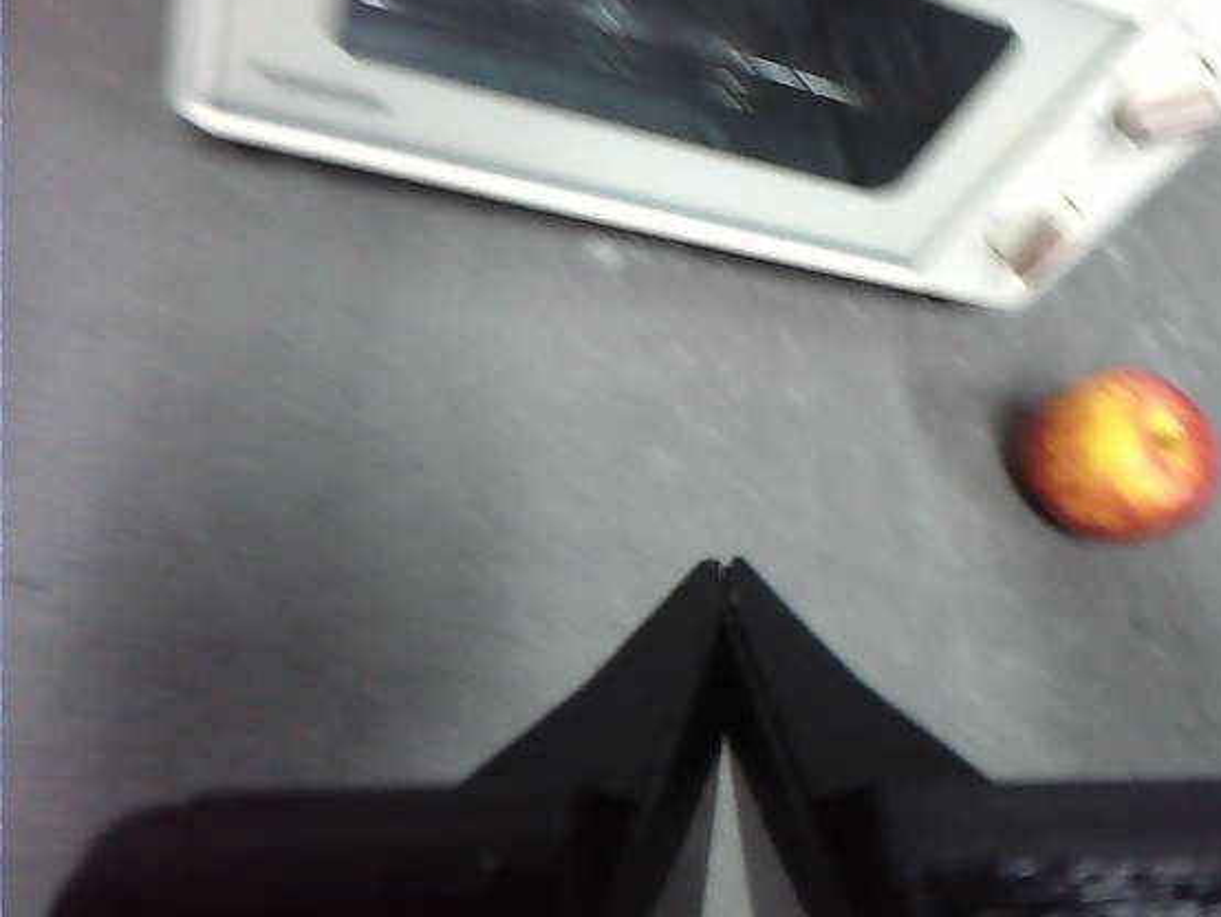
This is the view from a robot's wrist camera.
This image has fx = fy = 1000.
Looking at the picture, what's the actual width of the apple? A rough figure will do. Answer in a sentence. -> Width-wise, the apple comes in at 8 cm.
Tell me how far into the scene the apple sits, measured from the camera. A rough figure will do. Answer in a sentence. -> From where the picture was taken, the apple is about 42 cm away.
